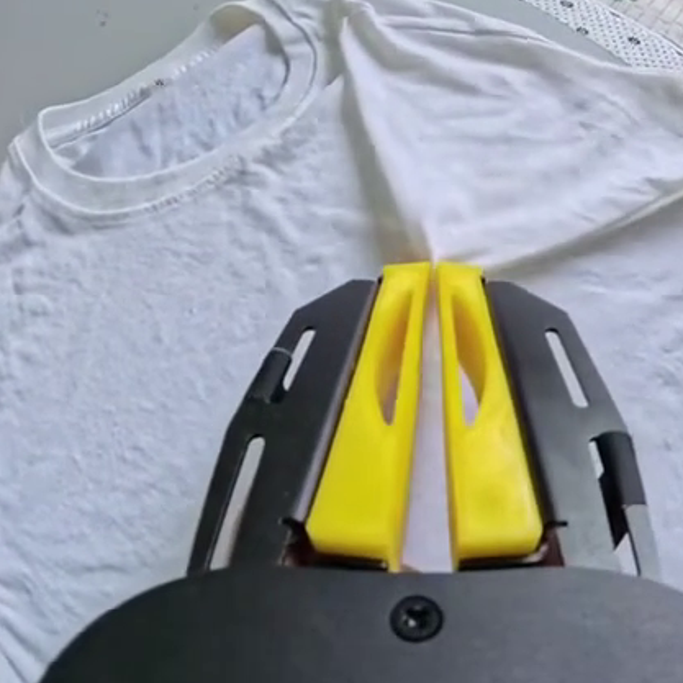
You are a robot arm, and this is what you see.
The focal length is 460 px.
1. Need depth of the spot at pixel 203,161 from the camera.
It's 0.358 metres away.
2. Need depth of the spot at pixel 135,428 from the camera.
It's 0.297 metres away.
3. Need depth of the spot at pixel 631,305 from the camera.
It's 0.259 metres away.
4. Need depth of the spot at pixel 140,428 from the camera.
It's 0.296 metres away.
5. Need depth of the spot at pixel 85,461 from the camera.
It's 0.294 metres away.
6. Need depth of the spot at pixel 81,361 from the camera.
It's 0.318 metres away.
